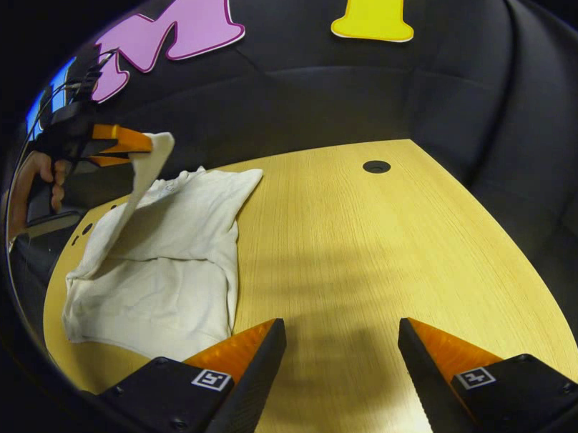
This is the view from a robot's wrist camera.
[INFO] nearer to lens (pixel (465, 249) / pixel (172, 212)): pixel (465, 249)
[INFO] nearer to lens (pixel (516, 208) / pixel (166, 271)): pixel (166, 271)
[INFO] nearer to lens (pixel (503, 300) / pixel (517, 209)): pixel (503, 300)
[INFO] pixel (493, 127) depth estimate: 36.2cm
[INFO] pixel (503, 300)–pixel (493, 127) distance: 50.7cm
